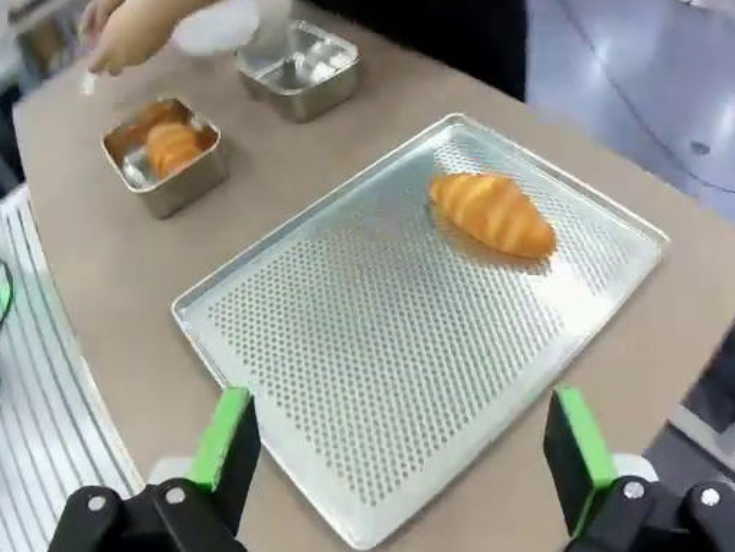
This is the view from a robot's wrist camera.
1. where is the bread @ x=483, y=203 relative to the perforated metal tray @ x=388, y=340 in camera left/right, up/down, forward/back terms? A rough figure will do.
9 centimeters right, 12 centimeters up, 3 centimeters forward
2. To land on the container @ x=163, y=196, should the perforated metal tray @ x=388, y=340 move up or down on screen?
up
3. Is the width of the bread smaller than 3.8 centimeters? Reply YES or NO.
NO
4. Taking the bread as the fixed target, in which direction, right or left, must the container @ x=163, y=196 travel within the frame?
right
